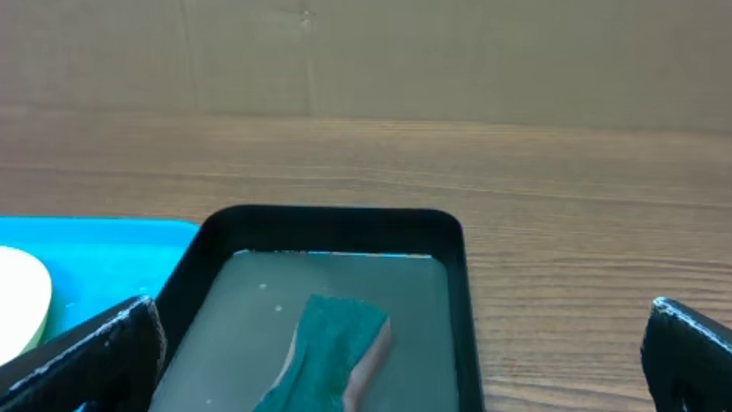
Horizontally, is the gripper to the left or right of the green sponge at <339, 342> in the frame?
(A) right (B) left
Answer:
A
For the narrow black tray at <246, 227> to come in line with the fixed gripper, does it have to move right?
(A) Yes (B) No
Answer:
A
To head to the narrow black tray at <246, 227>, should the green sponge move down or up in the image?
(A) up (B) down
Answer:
A
